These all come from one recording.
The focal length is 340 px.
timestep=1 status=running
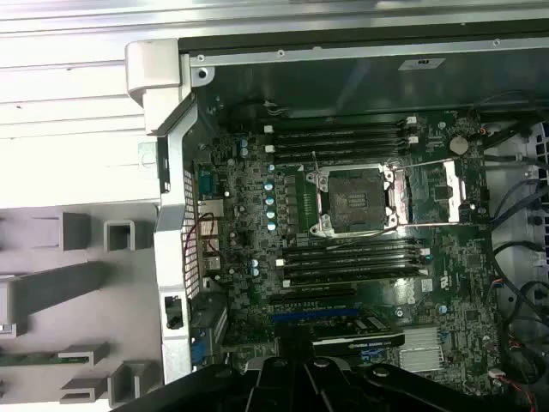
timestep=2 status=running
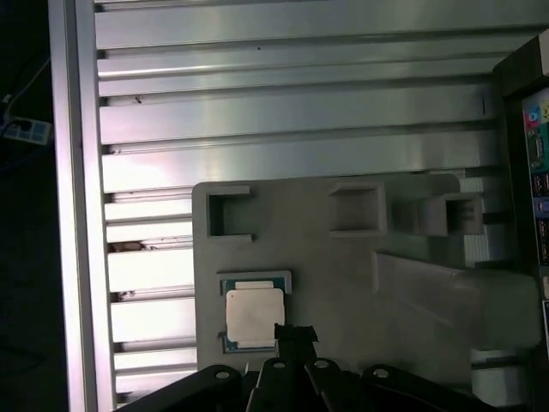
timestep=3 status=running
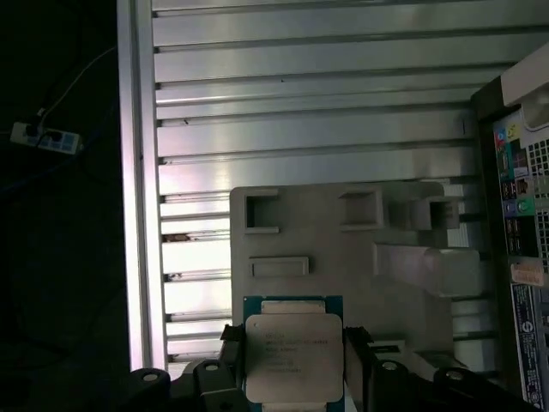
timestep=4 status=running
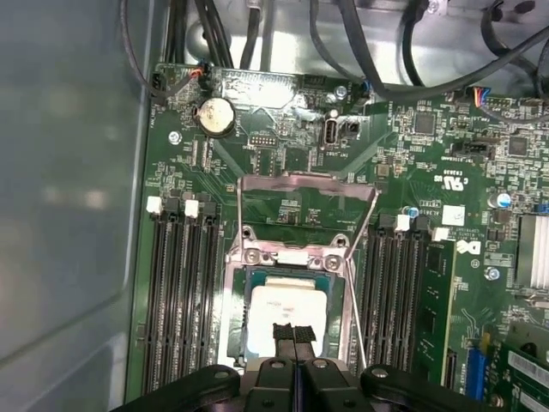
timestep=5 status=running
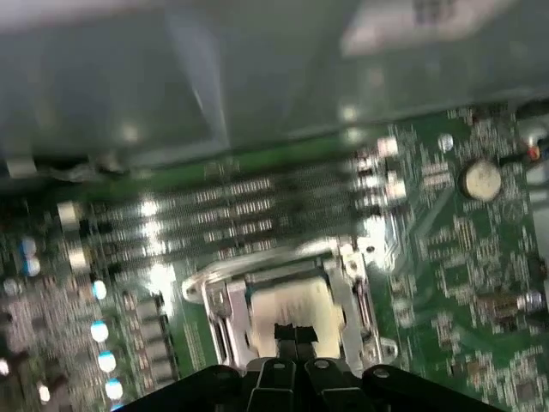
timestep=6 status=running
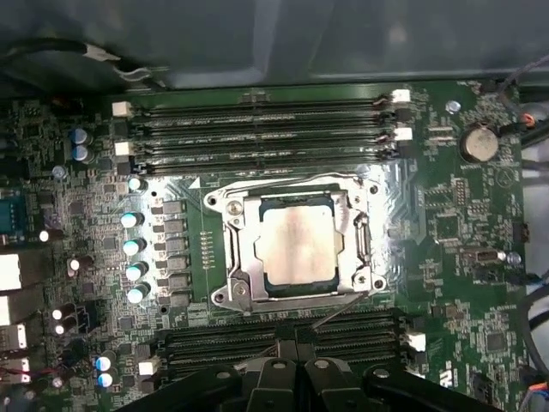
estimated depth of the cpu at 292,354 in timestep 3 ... 0.141m
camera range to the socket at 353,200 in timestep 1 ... 0.358m
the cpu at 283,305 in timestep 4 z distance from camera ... 0.194m
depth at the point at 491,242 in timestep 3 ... 0.329m
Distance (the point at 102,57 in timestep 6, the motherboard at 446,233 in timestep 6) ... 0.207m
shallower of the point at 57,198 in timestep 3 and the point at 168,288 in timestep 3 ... The point at 168,288 in timestep 3
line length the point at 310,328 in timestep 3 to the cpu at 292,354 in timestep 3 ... 0.013m
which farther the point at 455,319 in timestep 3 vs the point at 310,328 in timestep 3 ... The point at 455,319 in timestep 3
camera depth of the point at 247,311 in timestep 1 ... 0.354m
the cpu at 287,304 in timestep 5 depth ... 0.169m
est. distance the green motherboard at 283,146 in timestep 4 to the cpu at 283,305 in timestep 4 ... 0.092m
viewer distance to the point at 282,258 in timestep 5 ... 0.173m
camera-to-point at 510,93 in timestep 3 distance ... 0.289m
